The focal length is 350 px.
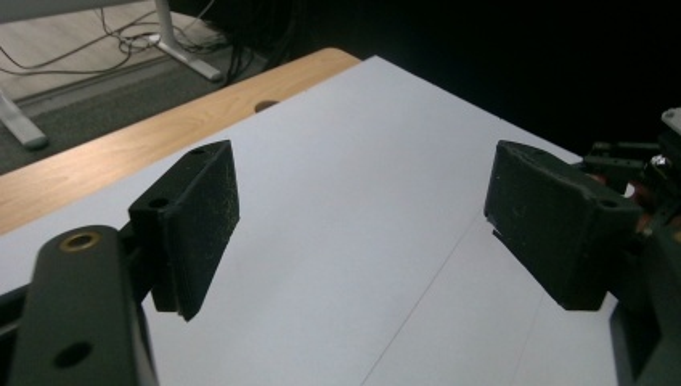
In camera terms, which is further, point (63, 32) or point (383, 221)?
point (63, 32)

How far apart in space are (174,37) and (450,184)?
6.045 feet

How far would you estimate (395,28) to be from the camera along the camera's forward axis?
1.331 m

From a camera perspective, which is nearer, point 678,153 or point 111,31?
point 678,153

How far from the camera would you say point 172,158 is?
38.2cm

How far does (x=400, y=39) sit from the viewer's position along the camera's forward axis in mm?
1335

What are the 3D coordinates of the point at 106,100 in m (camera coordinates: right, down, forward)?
(-0.985, -0.390, 1.465)

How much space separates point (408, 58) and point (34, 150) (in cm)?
138.7

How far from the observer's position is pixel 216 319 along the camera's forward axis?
0.267 m

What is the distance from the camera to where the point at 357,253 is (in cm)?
33.4

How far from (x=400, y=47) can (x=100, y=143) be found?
119.1cm

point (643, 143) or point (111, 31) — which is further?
point (111, 31)

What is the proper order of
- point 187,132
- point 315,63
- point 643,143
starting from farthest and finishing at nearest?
1. point 315,63
2. point 187,132
3. point 643,143

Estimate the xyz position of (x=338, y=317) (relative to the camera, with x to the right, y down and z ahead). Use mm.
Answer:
(-1, 103, 285)

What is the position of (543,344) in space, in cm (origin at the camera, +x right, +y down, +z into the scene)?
(17.9, 13.3, 30.1)

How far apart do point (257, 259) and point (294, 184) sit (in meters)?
0.104

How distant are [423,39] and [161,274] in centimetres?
137.2

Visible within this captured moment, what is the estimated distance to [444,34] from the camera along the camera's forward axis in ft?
3.944

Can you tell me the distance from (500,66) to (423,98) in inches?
27.77

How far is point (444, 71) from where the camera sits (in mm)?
1257

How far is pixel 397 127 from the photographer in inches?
19.62

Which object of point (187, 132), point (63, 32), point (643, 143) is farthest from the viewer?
point (63, 32)

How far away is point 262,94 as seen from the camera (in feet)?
1.758
